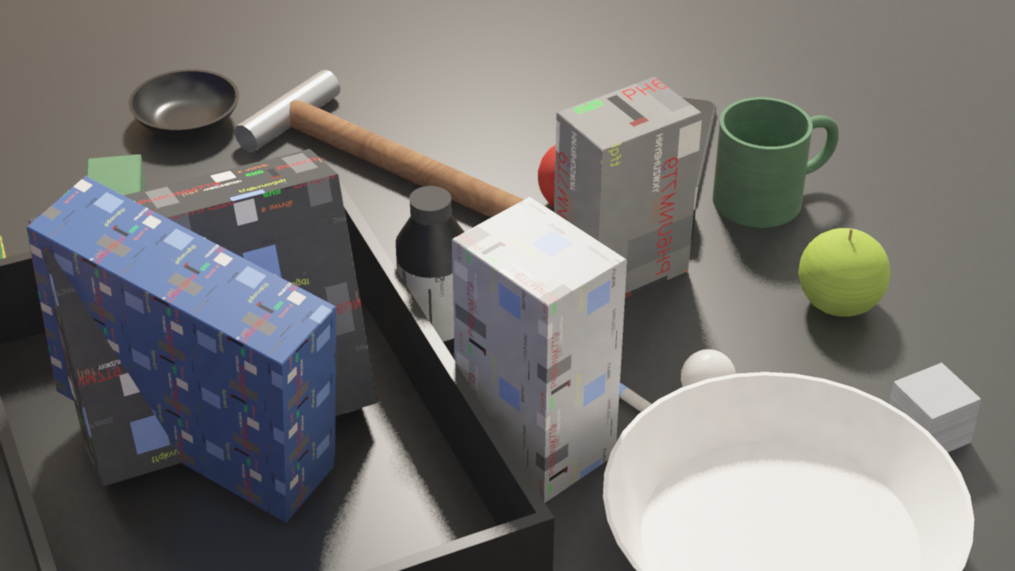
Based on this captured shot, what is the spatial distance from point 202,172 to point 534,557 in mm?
553

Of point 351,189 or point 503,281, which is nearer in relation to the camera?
point 503,281

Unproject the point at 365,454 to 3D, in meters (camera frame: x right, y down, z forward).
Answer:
(-0.100, 0.119, 1.209)

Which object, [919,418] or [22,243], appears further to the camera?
[22,243]

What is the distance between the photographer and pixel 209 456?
1153mm

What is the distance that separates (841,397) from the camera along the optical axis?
120.3 centimetres

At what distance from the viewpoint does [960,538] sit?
1.102 m

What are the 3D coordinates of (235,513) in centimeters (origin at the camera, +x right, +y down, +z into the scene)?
(-18.5, 15.5, 116.6)

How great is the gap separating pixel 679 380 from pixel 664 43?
0.475 m

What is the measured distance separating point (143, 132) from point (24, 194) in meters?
0.126

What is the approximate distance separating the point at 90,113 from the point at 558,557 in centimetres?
66.8

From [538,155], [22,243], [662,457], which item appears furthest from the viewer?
[538,155]

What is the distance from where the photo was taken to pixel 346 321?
1.191 metres

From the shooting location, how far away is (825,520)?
1160 mm

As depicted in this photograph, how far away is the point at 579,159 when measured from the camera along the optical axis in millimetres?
1271

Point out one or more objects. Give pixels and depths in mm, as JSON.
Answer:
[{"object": "bowl", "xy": [184, 102], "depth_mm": 1552}, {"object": "box", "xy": [541, 339], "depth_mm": 1086}]

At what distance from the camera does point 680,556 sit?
113.5 cm

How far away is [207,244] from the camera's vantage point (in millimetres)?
1090
